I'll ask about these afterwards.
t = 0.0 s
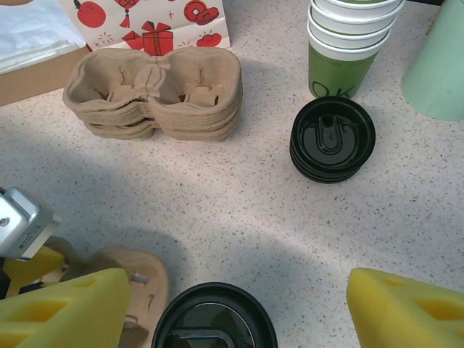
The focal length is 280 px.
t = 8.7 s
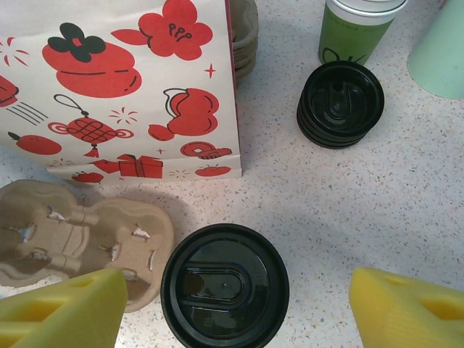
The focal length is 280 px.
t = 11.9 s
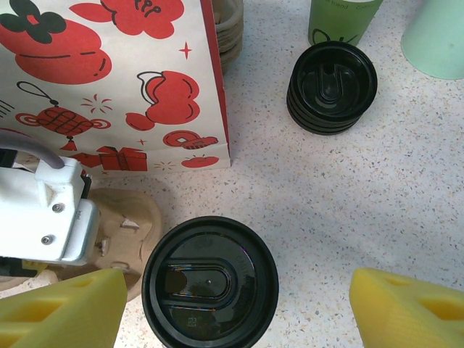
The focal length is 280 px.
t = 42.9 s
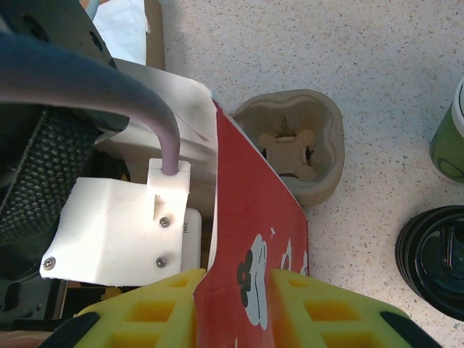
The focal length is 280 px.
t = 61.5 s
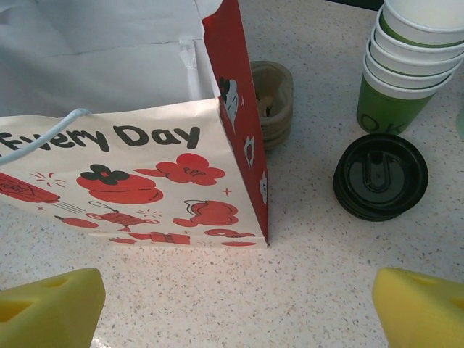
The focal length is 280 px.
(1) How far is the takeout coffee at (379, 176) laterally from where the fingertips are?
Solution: 16.2 centimeters to the right.
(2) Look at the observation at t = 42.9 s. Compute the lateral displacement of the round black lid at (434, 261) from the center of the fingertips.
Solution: 16.8 centimeters to the right.
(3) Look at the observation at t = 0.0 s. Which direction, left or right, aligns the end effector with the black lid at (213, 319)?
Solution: Left.
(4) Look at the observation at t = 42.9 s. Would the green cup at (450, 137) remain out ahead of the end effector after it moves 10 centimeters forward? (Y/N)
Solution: Y.
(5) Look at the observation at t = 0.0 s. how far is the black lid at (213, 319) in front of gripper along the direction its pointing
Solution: About 6.3 centimeters.
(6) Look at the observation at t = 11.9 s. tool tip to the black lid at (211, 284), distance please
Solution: About 9.0 centimeters.
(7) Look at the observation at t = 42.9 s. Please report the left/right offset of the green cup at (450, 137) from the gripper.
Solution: 17.6 centimeters to the right.
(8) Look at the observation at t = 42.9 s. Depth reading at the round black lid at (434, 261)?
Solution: About 23.7 centimeters.
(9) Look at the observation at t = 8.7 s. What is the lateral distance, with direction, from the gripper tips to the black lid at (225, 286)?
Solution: 0.7 centimeters to the left.
